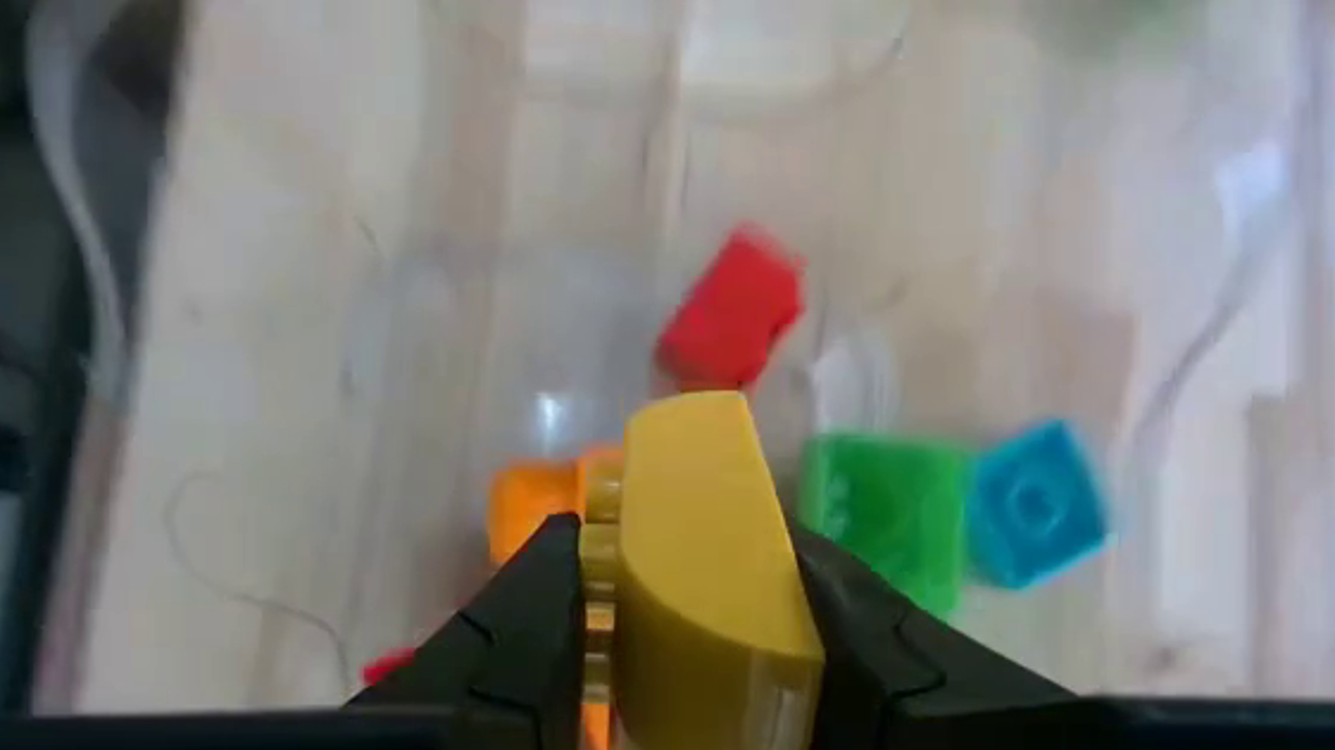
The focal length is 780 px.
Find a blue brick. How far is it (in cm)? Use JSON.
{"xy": [1033, 498], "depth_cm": 18.4}
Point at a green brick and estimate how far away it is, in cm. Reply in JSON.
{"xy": [881, 515], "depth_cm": 16.3}
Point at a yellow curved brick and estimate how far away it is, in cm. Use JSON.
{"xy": [705, 584], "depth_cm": 8.2}
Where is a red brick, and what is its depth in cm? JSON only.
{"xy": [729, 310], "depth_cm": 17.5}
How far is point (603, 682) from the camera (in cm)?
9.1
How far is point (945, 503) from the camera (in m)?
0.163
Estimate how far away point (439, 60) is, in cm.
21.9
